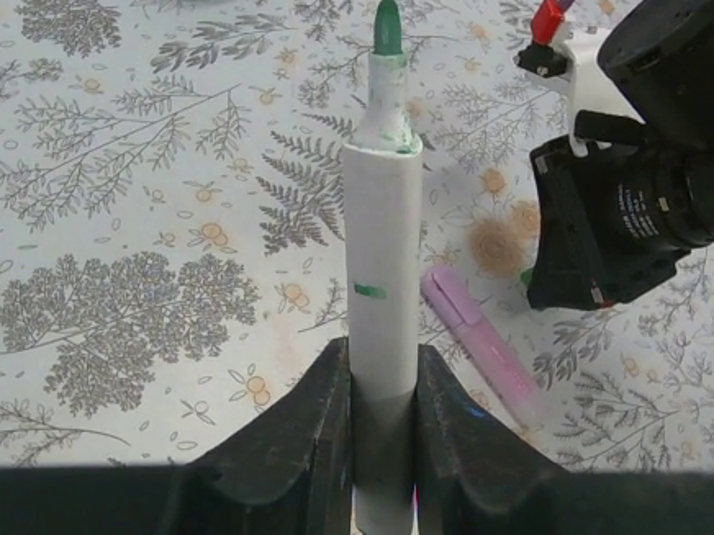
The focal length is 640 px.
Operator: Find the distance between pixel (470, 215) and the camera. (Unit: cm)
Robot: Around 45.4 cm
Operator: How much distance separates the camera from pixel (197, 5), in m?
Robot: Around 0.449 m
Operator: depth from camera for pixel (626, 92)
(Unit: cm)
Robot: Around 26.7 cm
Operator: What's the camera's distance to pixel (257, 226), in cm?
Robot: Around 39.7 cm
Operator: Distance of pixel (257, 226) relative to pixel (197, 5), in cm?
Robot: Around 17.1 cm
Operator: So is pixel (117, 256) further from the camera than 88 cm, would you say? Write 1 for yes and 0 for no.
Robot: 0
